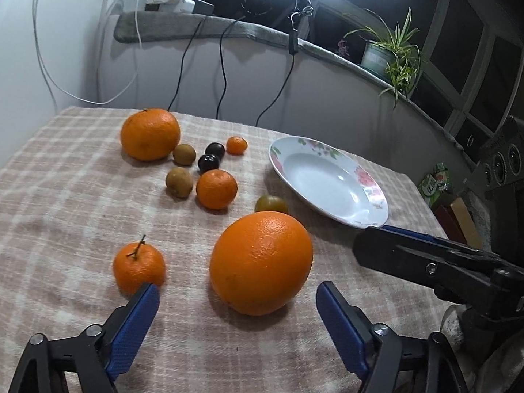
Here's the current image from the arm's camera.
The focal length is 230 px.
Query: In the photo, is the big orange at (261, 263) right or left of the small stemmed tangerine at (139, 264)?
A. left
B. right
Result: B
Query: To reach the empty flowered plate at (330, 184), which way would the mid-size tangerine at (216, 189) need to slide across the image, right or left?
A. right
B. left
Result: A
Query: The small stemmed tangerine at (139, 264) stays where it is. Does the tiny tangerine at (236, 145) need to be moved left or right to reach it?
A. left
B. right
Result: A
